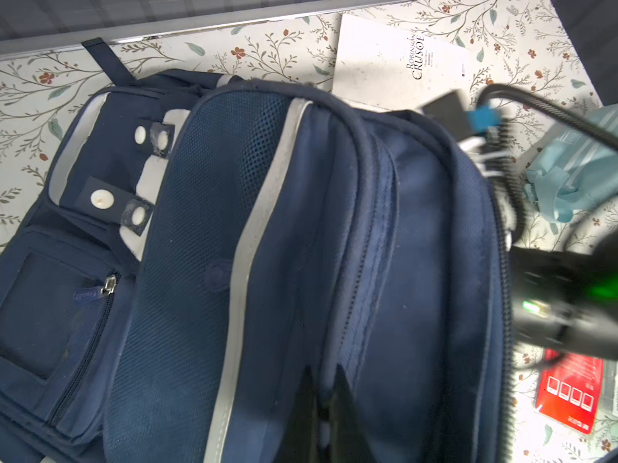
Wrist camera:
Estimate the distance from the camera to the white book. Roughly 38.7 cm from the viewpoint.
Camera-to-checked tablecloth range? I'd need a view that shows the checked tablecloth, and this one doesn't.
